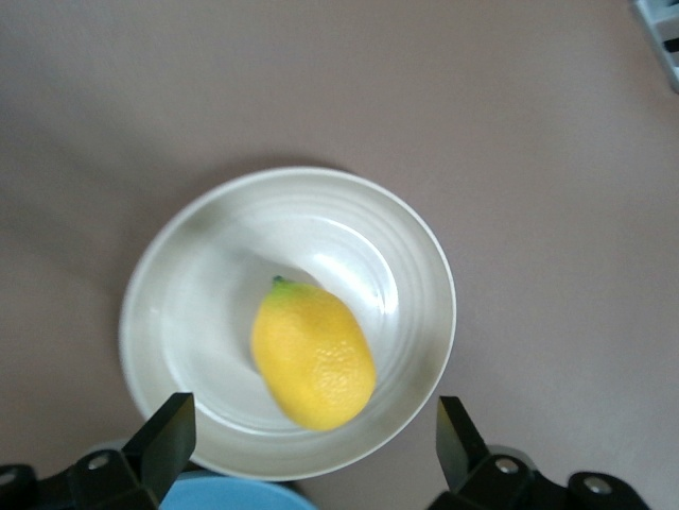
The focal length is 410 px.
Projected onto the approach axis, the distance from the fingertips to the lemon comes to 4.3 cm.
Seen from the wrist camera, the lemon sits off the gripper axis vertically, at 1.0 cm up.
